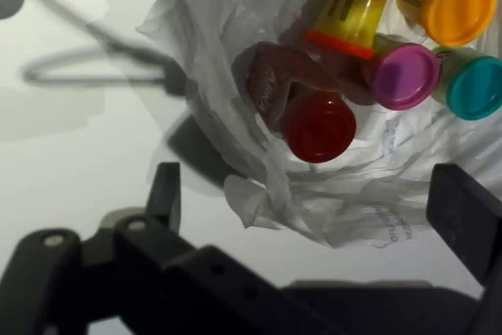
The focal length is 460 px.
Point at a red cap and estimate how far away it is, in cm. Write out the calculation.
Location: (319, 125)
Edge pixels: (298, 95), (337, 155)
Size in the image = √((337 − 298)² + (155 − 95)²) = 72 px
True size ≈ 4.8 cm
Distance = focal length × true size / size in the image = 460 × 4.8 / 72 = 30.7 cm
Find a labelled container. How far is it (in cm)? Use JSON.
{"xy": [446, 2], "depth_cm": 32.2}
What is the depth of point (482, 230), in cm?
12.9
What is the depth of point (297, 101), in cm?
29.2
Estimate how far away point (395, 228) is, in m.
0.339
